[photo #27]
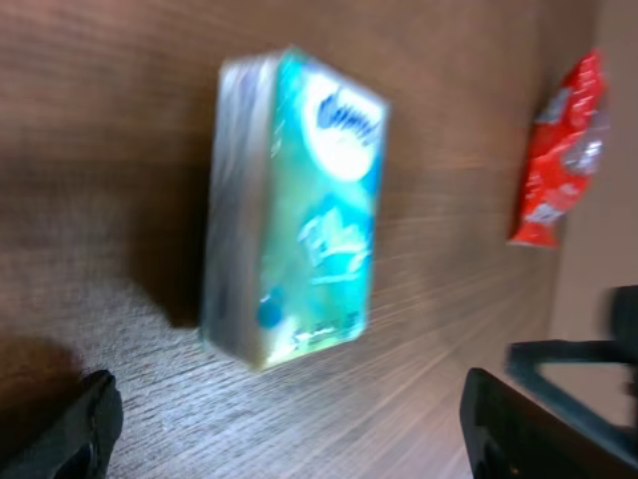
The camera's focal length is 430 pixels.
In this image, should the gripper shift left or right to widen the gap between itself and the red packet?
Left.
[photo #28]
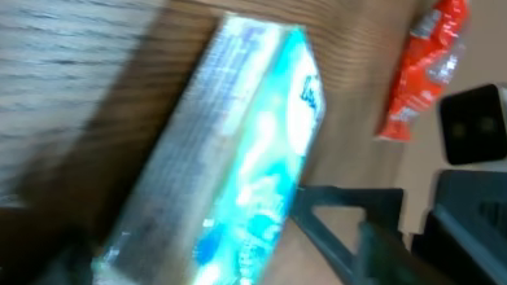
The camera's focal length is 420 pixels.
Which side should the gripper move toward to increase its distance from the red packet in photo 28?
Left.
